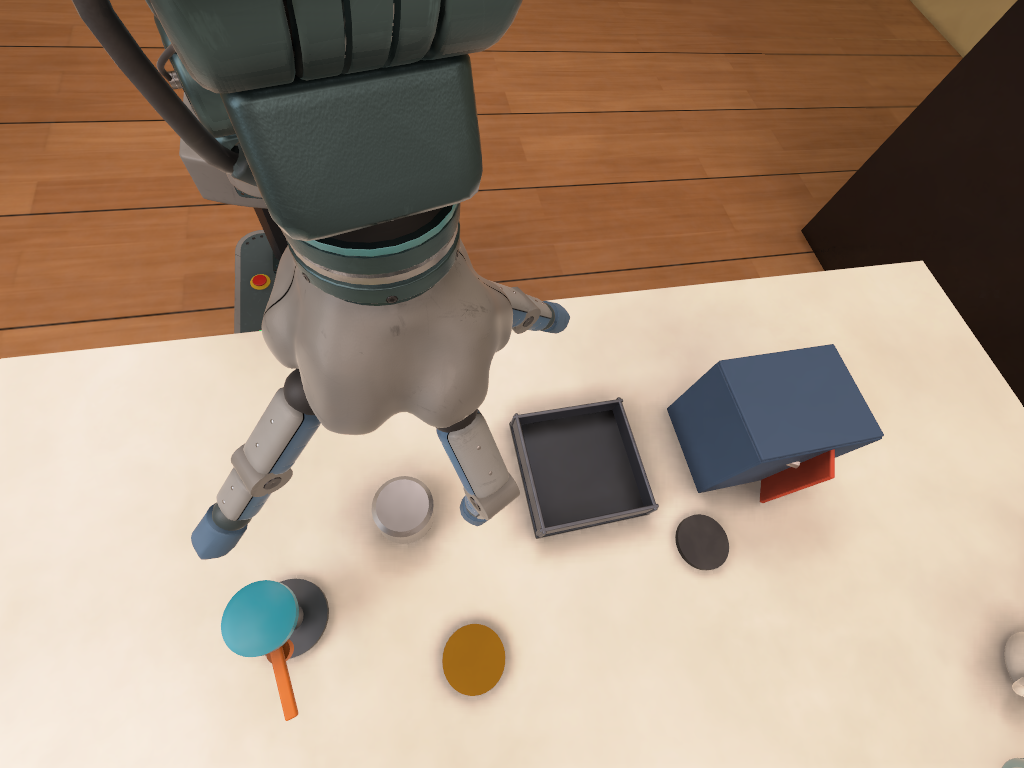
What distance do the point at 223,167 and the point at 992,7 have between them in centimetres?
415.6

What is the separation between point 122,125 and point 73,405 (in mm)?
1709

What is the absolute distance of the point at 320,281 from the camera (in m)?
0.16

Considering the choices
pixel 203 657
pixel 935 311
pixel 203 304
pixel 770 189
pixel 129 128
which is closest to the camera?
pixel 203 657

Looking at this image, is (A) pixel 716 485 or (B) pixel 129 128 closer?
(A) pixel 716 485

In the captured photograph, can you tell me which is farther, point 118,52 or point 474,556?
point 474,556

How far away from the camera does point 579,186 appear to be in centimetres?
191.0

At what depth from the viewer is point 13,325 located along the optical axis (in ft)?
4.46

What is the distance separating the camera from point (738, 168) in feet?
6.87

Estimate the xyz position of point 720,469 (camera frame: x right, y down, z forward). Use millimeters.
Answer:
(249, 102, 584)

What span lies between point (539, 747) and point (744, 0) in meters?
3.59

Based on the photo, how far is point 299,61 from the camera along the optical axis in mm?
98

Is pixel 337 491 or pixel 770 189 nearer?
pixel 337 491

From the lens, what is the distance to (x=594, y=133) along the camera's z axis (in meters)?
2.06

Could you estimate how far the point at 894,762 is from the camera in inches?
21.08

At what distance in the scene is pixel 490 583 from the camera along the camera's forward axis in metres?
0.56

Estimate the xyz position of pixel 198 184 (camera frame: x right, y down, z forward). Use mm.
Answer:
(-453, -288, 706)

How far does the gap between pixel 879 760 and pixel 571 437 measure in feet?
1.58

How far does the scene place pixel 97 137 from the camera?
1.68 metres

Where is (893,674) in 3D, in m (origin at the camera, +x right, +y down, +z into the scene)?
(0.449, 0.342, 0.575)

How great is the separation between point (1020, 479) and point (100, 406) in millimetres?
1249

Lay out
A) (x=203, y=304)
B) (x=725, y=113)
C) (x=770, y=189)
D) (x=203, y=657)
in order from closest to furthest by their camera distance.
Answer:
1. (x=203, y=657)
2. (x=203, y=304)
3. (x=770, y=189)
4. (x=725, y=113)

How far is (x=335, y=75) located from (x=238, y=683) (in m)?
0.57
